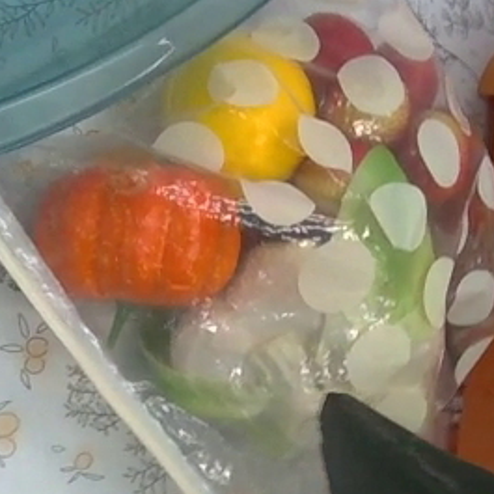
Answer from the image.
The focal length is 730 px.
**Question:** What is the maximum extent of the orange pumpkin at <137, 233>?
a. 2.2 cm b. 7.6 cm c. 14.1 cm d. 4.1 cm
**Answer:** b.

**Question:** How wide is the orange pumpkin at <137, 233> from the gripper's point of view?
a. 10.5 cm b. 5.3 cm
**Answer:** b.

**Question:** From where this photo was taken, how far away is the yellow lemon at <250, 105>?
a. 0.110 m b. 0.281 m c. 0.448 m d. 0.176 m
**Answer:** b.

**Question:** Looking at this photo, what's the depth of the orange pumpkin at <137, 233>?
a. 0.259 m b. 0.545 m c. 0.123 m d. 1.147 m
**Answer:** a.

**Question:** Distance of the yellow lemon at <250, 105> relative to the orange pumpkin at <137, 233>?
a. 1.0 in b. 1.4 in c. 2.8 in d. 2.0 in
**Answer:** c.

